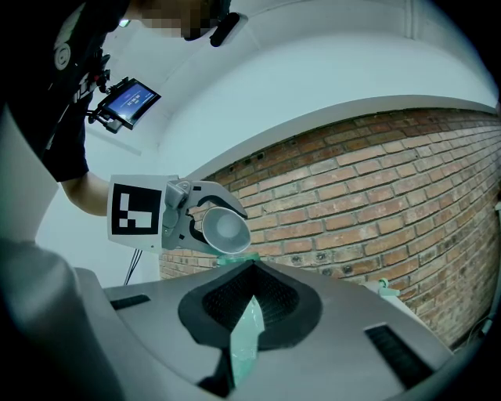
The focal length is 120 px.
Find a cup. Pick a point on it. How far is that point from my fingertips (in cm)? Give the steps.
Where the fingertips would meet: pixel (246, 257), depth ≈ 10.7 cm
Cup: pixel (223, 229), depth ≈ 19.3 cm
Ahead = object depth − fingertip depth = 19.3 − 10.7 = 8.6 cm
Right of the fingertips ≈ -4.4 cm
Down from the fingertips ≈ -0.8 cm
Distance = √(ahead² + right² + down²) = √(8.6² + (-4.4)² + (-0.8)²) = 9.7 cm
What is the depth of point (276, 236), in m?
0.473
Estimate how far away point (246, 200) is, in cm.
58.4
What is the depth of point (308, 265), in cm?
38.7
